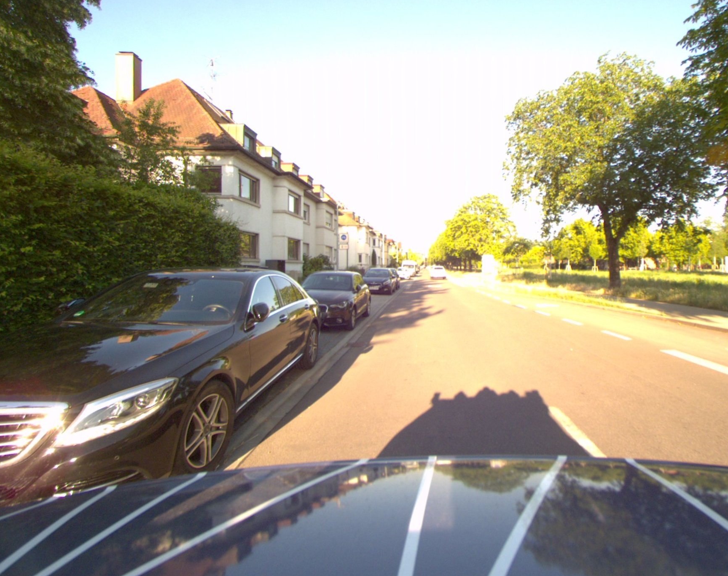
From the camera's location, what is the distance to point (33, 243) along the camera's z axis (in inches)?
264

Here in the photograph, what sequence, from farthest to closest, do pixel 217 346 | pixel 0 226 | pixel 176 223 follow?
1. pixel 176 223
2. pixel 0 226
3. pixel 217 346

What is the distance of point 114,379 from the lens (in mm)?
2986

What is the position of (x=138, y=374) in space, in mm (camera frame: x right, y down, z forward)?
(-1525, 589, 3078)

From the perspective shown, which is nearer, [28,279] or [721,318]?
[28,279]

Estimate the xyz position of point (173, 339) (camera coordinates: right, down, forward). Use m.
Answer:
(-1.63, 0.45, 3.83)

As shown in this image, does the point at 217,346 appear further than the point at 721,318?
No

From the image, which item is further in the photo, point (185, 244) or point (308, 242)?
point (308, 242)

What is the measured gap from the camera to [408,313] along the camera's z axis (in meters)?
13.4

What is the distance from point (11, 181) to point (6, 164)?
27cm

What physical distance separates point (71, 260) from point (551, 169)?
17219 millimetres

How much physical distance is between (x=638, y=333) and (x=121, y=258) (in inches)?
426

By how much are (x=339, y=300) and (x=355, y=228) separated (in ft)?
141

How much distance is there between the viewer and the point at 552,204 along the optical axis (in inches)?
657

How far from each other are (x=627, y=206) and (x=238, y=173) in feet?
61.0

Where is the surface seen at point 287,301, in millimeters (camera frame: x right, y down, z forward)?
(-951, 170, 5431)

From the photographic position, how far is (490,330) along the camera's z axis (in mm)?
9318

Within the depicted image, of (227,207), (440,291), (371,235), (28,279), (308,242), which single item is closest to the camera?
(28,279)

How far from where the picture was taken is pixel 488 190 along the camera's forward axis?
176 feet

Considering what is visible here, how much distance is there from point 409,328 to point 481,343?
8.95 ft

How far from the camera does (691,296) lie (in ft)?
42.4

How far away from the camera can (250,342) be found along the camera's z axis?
4010 mm

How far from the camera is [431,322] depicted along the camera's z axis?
36.7ft
